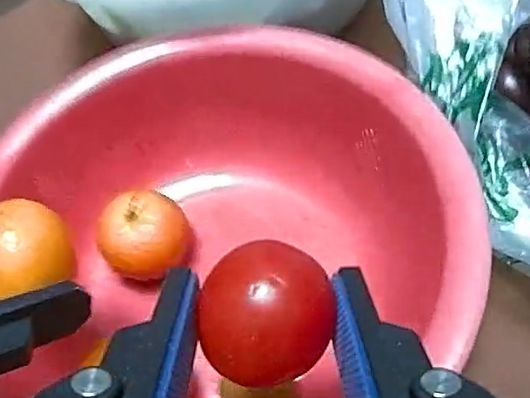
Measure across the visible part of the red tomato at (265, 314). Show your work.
Actual size ≈ 3.2 cm
Opposite edges: (265, 240), (265, 387)
Size in the image = 387 - 240 = 147 px
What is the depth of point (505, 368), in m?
0.17
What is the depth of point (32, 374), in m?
0.17
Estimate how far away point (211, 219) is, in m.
0.23
